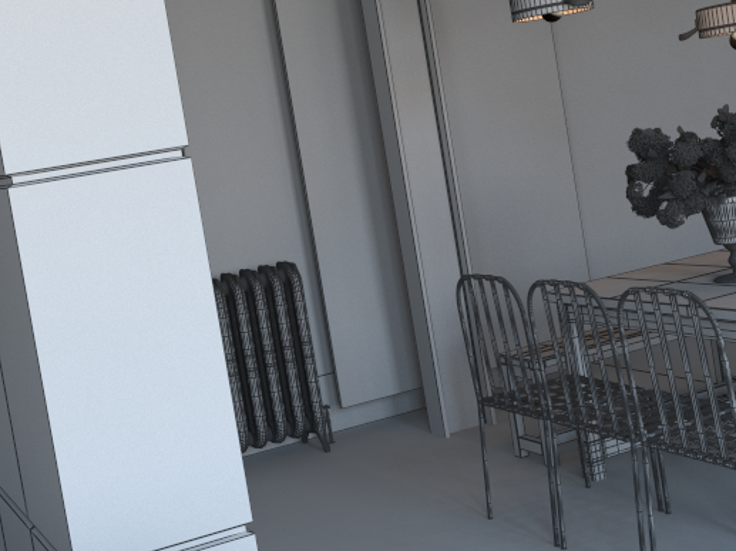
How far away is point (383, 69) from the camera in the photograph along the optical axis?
613 cm

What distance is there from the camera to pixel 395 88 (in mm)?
6201

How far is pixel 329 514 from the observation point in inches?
212

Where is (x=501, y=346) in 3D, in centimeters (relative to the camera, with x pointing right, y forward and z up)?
(74, 706, -39)

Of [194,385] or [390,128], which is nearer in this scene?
[194,385]

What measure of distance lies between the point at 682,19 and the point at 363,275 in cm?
272

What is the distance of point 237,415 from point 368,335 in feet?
2.88

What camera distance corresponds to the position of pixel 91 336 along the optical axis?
257 cm

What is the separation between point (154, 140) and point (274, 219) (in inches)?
158

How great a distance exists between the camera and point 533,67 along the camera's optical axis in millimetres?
7079

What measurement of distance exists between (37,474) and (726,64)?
6.16 m

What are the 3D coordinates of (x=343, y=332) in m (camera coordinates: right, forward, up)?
(-0.13, 6.63, -0.30)

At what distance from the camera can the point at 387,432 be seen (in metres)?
6.63

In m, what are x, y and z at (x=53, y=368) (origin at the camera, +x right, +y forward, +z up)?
(-0.64, 2.54, -0.19)

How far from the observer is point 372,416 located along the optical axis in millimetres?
6915

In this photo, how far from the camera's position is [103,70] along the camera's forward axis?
2.56 metres

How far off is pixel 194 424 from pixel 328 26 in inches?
164

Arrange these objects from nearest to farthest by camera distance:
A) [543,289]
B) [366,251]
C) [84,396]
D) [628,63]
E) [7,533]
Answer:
[84,396]
[7,533]
[543,289]
[366,251]
[628,63]

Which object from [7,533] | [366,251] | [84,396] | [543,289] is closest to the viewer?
[84,396]

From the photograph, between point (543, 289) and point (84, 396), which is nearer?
point (84, 396)

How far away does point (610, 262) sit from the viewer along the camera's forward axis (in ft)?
24.8

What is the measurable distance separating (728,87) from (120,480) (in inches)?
243

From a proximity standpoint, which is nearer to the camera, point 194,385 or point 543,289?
point 194,385
